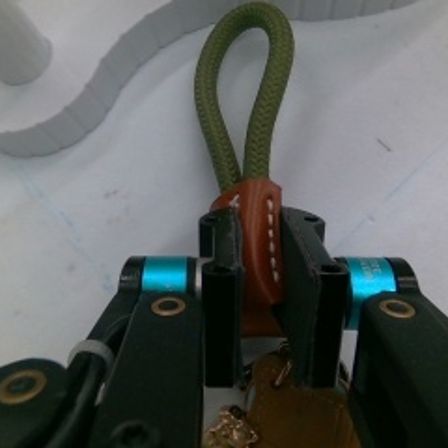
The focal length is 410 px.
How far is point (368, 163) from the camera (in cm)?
12.3
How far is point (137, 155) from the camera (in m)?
0.134
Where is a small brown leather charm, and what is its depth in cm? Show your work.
Location: (252, 196)
Edge pixels: (245, 180), (249, 335)
Size in the image = √((249 − 245)² + (335 − 180)²) = 155 px
Physical size ≈ 3.5 cm
Distance = focal length × physical size ÷ size in the image = 410 × 3.5 ÷ 155 = 9.3 cm
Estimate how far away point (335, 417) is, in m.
0.081
